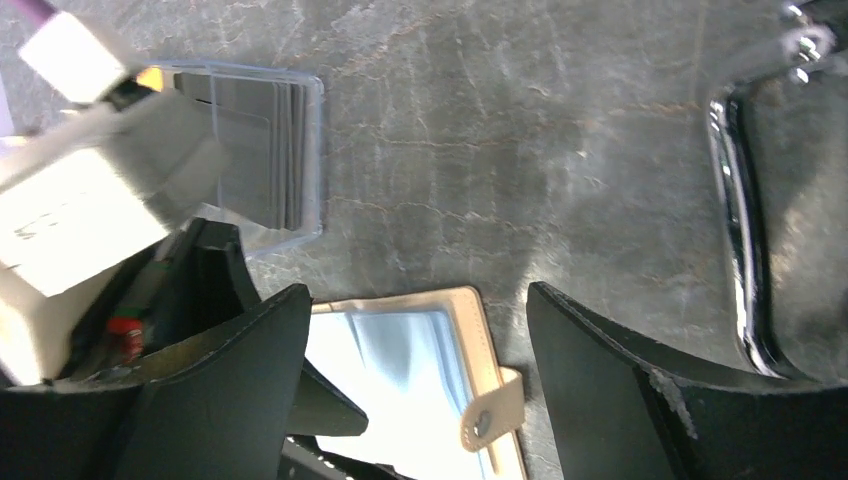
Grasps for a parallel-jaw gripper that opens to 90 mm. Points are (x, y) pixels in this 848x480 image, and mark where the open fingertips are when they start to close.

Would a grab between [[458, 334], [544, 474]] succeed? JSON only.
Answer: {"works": true}

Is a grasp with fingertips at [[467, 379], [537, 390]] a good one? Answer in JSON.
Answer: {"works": true}

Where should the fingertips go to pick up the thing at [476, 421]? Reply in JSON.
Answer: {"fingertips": [[470, 396], [538, 409]]}

